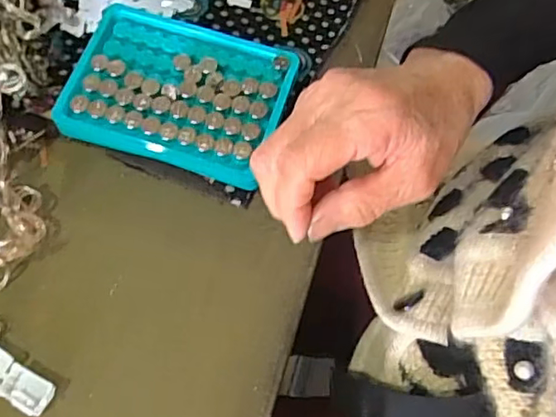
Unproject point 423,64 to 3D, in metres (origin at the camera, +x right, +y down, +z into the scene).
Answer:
(0.073, -0.073, 0.293)

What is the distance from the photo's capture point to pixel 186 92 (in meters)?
0.354

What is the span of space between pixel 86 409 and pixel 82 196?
0.130 meters

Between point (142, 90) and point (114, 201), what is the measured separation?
0.070m

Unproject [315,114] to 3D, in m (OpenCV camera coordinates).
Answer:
(0.017, -0.042, 0.261)

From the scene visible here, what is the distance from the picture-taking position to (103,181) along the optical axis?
363mm

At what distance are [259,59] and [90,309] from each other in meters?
0.189

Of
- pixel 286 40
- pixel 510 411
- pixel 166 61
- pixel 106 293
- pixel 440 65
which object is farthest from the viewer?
pixel 286 40

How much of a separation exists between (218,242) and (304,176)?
0.380 feet

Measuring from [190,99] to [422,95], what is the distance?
14.8 centimetres

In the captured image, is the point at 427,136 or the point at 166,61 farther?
the point at 166,61

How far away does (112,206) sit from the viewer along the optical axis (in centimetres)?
35.4

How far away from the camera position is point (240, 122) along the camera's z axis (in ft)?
1.148

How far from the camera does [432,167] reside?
26.8cm

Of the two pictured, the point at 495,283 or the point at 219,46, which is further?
the point at 219,46

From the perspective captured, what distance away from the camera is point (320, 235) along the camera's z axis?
27.5 cm

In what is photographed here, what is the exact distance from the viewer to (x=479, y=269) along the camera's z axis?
26.4cm

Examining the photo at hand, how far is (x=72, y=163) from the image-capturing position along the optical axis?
365 mm

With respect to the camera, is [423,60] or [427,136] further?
[423,60]

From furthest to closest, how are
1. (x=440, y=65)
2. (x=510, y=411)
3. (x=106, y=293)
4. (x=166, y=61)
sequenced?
1. (x=166, y=61)
2. (x=106, y=293)
3. (x=440, y=65)
4. (x=510, y=411)

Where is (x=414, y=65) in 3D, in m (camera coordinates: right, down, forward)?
(0.068, -0.071, 0.291)

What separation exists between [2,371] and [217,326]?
11.8 centimetres

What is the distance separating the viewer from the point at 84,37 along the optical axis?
39.4 centimetres
